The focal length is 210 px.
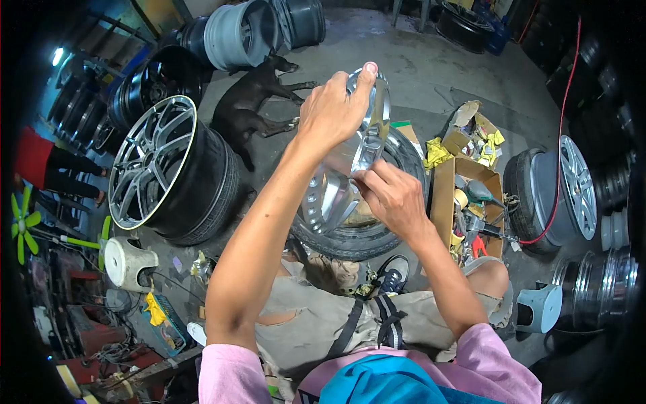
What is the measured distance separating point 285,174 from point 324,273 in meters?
0.538

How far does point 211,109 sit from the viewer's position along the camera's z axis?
0.964m

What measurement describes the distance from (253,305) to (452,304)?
0.317 m

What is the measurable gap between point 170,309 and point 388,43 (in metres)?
2.030

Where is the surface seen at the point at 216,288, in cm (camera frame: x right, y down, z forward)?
(-12.2, 8.4, 18.8)

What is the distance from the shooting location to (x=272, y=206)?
0.658ft

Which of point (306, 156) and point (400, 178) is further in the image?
point (400, 178)

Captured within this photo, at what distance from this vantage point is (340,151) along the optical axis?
358mm

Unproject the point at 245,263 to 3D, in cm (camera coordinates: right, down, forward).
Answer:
(-8.3, 5.3, 19.1)

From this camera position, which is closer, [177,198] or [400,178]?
[400,178]

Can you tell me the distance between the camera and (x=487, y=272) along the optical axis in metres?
0.357

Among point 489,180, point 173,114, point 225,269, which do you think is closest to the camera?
point 225,269

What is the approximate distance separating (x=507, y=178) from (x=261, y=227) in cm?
110.6

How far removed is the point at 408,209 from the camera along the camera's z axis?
0.940 ft

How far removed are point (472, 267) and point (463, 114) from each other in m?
0.723

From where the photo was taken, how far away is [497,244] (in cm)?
60.6

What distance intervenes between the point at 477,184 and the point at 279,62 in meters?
1.201

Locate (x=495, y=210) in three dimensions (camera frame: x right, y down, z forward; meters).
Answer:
(0.721, -0.001, 0.678)

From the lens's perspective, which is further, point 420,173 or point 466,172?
point 466,172

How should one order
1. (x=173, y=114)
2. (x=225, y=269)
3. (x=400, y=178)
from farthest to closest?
(x=173, y=114) > (x=400, y=178) > (x=225, y=269)

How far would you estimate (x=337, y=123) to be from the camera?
21.0 cm

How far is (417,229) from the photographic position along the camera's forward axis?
304 millimetres

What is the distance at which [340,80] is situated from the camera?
231 millimetres
